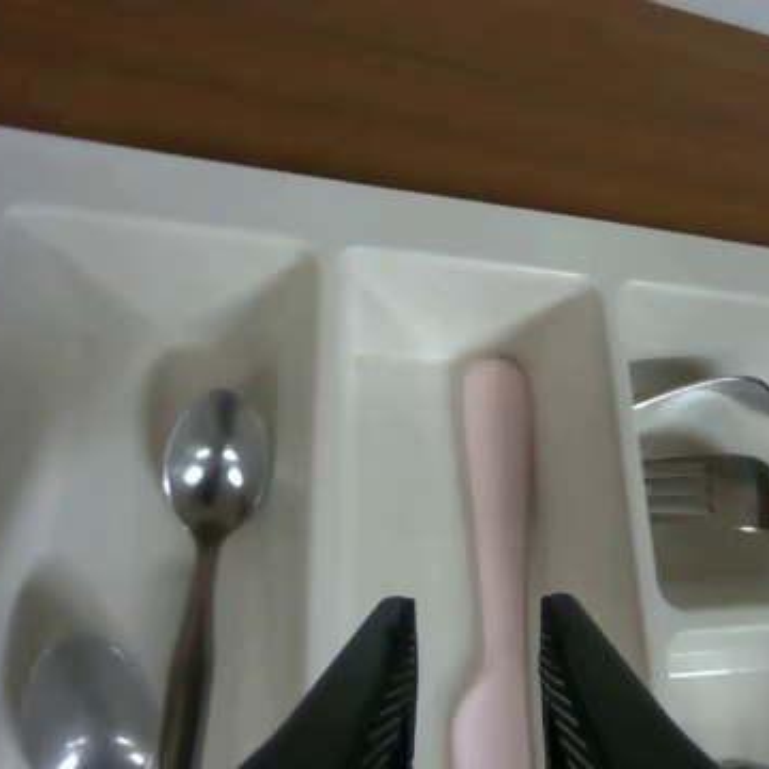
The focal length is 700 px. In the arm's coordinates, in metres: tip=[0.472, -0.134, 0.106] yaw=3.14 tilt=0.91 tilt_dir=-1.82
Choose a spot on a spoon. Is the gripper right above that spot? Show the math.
Spoon: pixel (90, 714)
Going straight down, the gripper lands at: (359, 661)
Offset right in the image ≈ -0.061 m
Offset up in the image ≈ -0.013 m
Image right, in the arm's axes = (cos(yaw), sin(yaw)) = (cos(3.14), sin(3.14)) = (-1.000, 0.002)
Image up, in the arm's axes = (-sin(yaw), cos(yaw)) = (-0.002, -1.000)
Move = offset right * image right + offset up * image up = -0.061 * (-1.000, 0.002) + (-0.013) * (-0.002, -1.000) = (0.061, 0.013) m
New position = tip + move = (0.472, -0.134) + (0.061, 0.013) = (0.533, -0.121) m
Distance to move = sqrt(0.061^2 + 0.013^2) = 0.062 m
Lined up (within 0.02 m)? 0.062 >= 0.02, so no
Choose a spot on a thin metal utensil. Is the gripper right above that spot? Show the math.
Thin metal utensil: pixel (727, 488)
Going straight down, the gripper lands at: (359, 661)
Offset right in the image ≈ 0.116 m
Offset up in the image ≈ 0.055 m
Image right, in the arm's axes = (cos(yaw), sin(yaw)) = (cos(3.14), sin(3.14)) = (-1.000, 0.002)
Image up, in the arm's axes = (-sin(yaw), cos(yaw)) = (-0.002, -1.000)
Move = offset right * image right + offset up * image up = 0.116 * (-1.000, 0.002) + 0.055 * (-0.002, -1.000) = (-0.116, -0.055) m
New position = tip + move = (0.472, -0.134) + (-0.116, -0.055) = (0.356, -0.189) m
Distance to move = sqrt((-0.116)^2 + (-0.055)^2) = 0.128 m
Lined up (within 0.02 m)? 0.128 >= 0.02, so no
